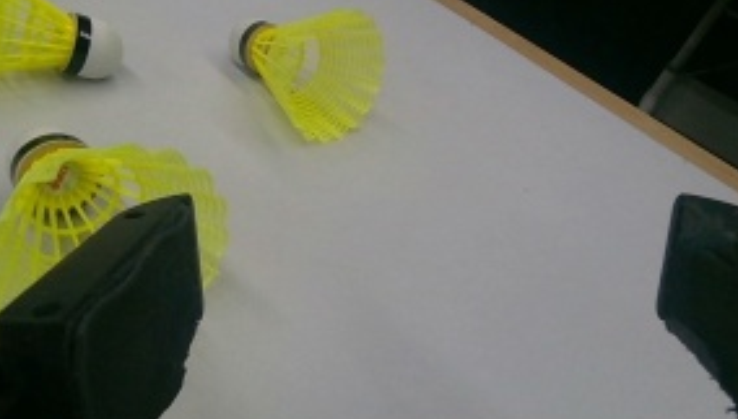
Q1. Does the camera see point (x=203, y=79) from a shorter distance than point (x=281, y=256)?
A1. no

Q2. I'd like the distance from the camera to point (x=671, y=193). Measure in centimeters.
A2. 35.6 centimeters

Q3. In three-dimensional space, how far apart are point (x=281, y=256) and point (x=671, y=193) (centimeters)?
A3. 26.9 centimeters

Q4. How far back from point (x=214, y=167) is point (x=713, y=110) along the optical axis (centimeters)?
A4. 130.5 centimeters

